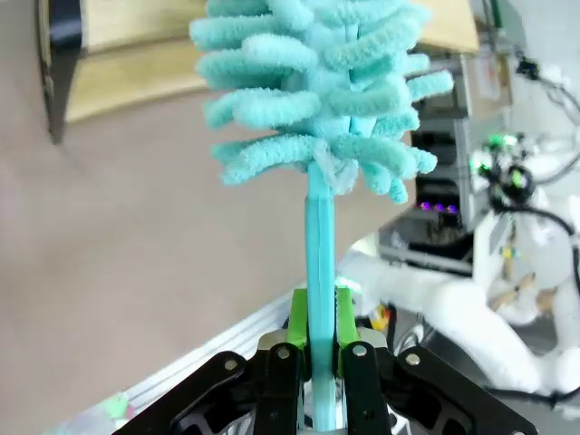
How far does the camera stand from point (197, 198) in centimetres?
47.5

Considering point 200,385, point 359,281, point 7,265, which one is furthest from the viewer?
point 359,281

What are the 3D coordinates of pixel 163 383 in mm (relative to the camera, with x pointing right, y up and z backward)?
(-275, -347, -614)

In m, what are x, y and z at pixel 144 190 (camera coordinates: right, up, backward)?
(-0.202, 0.044, -0.420)

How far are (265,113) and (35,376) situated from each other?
492mm

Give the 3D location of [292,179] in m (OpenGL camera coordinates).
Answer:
(0.002, 0.078, -0.591)

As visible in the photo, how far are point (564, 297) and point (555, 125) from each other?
2720 mm

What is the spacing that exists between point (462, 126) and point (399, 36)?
1688mm

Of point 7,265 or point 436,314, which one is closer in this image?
point 7,265

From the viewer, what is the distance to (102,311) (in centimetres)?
39.7

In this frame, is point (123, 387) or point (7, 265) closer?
point (7, 265)

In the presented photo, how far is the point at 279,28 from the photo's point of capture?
9.6 centimetres

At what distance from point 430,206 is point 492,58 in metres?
1.041

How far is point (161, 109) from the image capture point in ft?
1.366

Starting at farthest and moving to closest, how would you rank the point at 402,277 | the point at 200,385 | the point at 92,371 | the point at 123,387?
1. the point at 402,277
2. the point at 123,387
3. the point at 92,371
4. the point at 200,385

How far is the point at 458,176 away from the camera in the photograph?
160.0cm

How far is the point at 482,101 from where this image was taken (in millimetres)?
1451

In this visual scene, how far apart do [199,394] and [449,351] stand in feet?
11.558

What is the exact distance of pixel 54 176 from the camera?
13.14 inches

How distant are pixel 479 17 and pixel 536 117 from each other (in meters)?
1.538

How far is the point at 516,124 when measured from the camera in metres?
2.554

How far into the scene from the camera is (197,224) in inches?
18.93

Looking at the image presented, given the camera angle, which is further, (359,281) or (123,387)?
(359,281)
